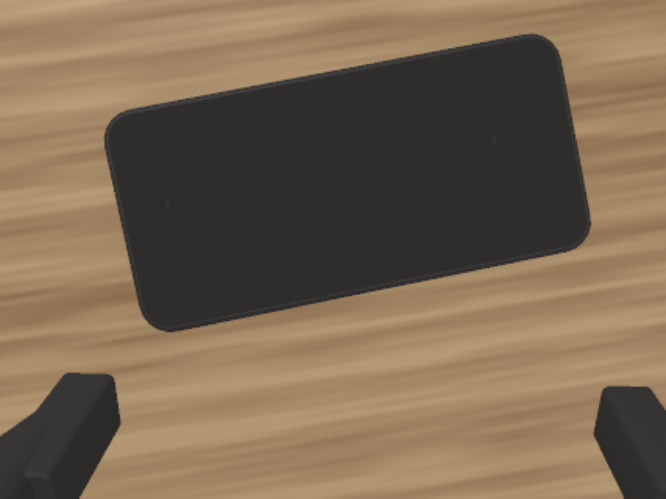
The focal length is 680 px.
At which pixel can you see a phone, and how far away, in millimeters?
[347, 181], 233 millimeters

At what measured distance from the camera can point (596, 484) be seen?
0.780 feet

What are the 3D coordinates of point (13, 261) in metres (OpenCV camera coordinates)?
(-0.111, 0.004, 0.243)

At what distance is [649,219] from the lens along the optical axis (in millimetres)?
238

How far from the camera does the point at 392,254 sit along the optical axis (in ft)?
0.76

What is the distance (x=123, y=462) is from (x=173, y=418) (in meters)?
0.02

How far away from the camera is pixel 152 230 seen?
234 millimetres

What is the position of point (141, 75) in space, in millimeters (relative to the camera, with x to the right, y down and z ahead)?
(-66, -60, 243)

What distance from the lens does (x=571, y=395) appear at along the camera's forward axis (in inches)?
9.39

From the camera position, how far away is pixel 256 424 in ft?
0.79

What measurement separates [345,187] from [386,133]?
0.02 meters

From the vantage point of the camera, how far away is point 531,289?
239mm

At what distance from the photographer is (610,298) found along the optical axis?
0.24 m
